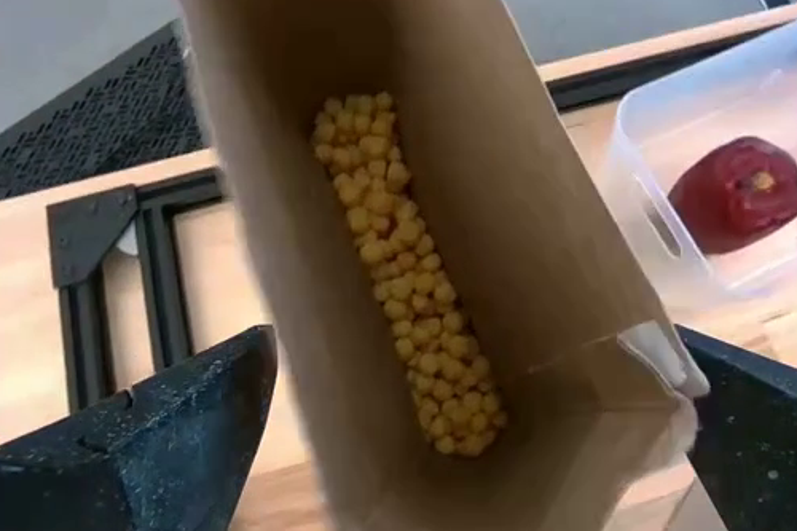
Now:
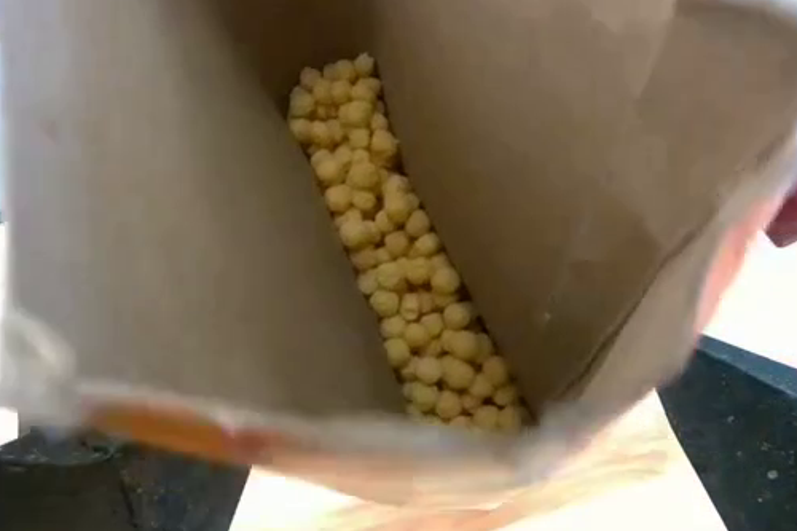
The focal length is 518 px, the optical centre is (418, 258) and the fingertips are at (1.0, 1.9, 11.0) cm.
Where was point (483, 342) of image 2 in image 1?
[473, 345]
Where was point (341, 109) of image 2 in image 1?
[362, 140]
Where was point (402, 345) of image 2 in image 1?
[409, 343]
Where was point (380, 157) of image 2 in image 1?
[394, 185]
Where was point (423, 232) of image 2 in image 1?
[428, 252]
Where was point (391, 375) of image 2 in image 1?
[400, 368]
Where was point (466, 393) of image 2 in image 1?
[457, 383]
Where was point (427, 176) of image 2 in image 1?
[436, 210]
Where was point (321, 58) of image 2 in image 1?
[344, 90]
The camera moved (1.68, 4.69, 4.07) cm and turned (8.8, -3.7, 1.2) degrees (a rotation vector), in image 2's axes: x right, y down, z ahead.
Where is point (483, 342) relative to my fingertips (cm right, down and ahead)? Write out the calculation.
In image 1: (473, 345)
Lens distortion: small
Without the rotation = (473, 345) rotated by (-8.8, 3.7, -1.2) degrees = (513, 429)
Disparity in y = 429 − 342 = 87 px
Pixels from centre = 429 − 258 = 171 px
Depth = (focal length × move down − pixels from centre × move ahead) ÷ disparity = (518 × 4.69 − 171 × 4.07) ÷ 87 = (2429.42 − 695.97) ÷ 87 = 1733.45 ÷ 87 = 19.9 cm
Right of the camera = (x − centre x) × depth ÷ focal length = (483 − 418) × 19.9 ÷ 518 = 2.5 cm
Down from the camera = (y − centre y) × depth ÷ focal length = (342 − 258) × 19.9 ÷ 518 = 3.2 cm
From the fingertips = (right, down, depth) − fingertips = (2.5, 3.2, 19.9) − (1.0, 1.9, 11.0) = (1.5, 1.3, 8.9) cm
Would closing now pinch that exact spot? no
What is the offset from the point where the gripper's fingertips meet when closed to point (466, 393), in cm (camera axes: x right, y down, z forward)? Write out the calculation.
In image 1: (457, 383)
Lens distortion: small
Without the rotation = (457, 383) rotated by (-8.8, 3.7, -1.2) degrees = (497, 471)
Disparity in y = 471 − 393 = 78 px
Pixels from centre = 471 − 258 = 213 px
Depth = (focal length × move down − pixels from centre × move ahead) ÷ disparity = (518 × 4.69 − 213 × 4.07) ÷ 78 = (2429.42 − 866.91) ÷ 78 = 1562.51 ÷ 78 = 20.0 cm
Right of the camera = (x − centre x) × depth ÷ focal length = (466 − 418) × 20.0 ÷ 518 = 1.9 cm
Down from the camera = (y − centre y) × depth ÷ focal length = (393 − 258) × 20.0 ÷ 518 = 5.2 cm
From the fingertips = (right, down, depth) − fingertips = (1.9, 5.2, 20.0) − (1.0, 1.9, 11.0) = (0.9, 3.3, 9.0) cm
Would closing now pinch that exact spot? no
